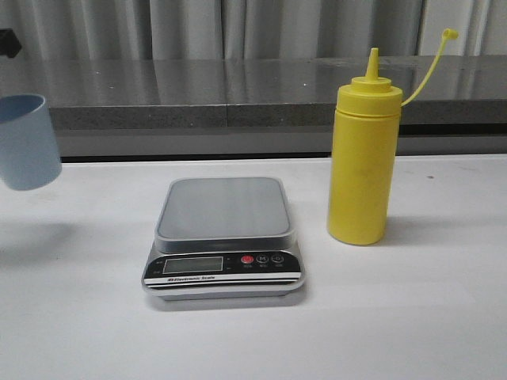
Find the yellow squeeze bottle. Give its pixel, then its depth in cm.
(364, 149), 38.1 cm
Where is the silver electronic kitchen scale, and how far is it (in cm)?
(225, 249), 37.8 cm
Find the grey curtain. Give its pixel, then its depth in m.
(169, 29), 1.179 m
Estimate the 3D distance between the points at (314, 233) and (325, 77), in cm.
91.8
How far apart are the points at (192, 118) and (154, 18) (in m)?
0.734
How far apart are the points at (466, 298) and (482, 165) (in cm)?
34.8
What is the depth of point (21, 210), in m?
0.505
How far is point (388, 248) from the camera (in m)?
0.417
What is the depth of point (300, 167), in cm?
62.9
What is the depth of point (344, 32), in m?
1.251
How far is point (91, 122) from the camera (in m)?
0.633
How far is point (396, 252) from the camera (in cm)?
41.1
